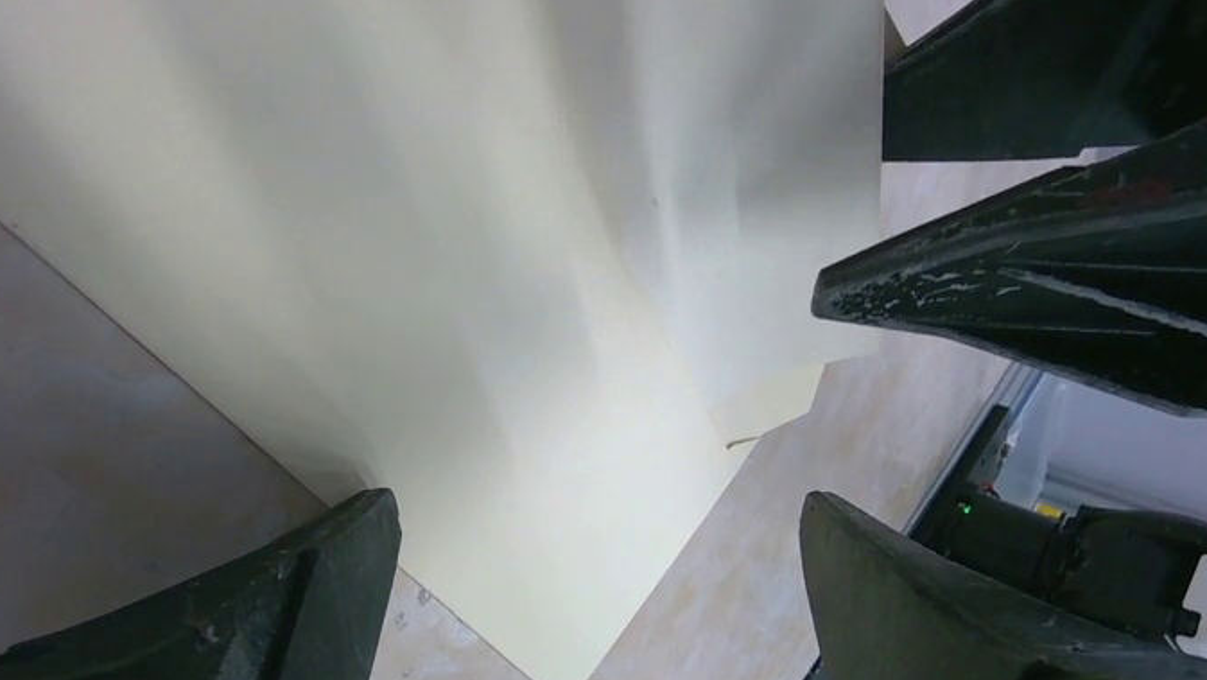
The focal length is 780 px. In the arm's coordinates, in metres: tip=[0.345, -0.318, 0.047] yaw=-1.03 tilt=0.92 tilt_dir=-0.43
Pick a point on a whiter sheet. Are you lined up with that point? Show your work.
Whiter sheet: at (295, 165)
Spot straight below the gripper: (476, 459)
Offset right in the picture ≈ -0.035 m
Offset up in the picture ≈ 0.064 m
Picture right, in the arm's axes = (cos(yaw), sin(yaw)) = (cos(-1.03), sin(-1.03)) = (0.515, -0.857)
Picture up, in the arm's axes = (-sin(yaw), cos(yaw)) = (0.857, 0.515)
Move = offset right × picture right + offset up × picture up = -0.035 × (0.515, -0.857) + 0.064 × (0.857, 0.515) = (0.037, 0.063) m
Goal = tip + move = (0.345, -0.318) + (0.037, 0.063) = (0.382, -0.255) m
Length of the move = √(0.037² + 0.063²) = 0.073 m
Lined up (within 0.02 m)? 0.073 ≥ 0.02, so no
